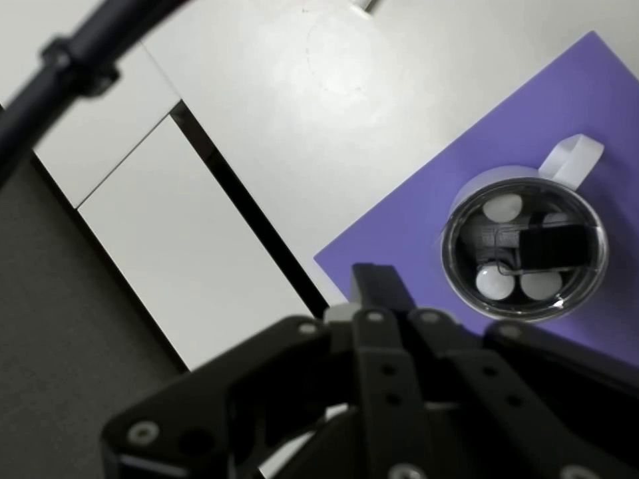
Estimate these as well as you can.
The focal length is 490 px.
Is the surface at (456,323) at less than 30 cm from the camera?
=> yep
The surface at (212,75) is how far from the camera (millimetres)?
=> 420 mm
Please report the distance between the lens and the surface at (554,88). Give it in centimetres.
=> 34.7 cm
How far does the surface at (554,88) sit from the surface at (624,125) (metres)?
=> 0.051 m
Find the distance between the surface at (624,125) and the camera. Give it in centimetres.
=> 34.0 cm
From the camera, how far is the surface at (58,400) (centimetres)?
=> 40.2 cm
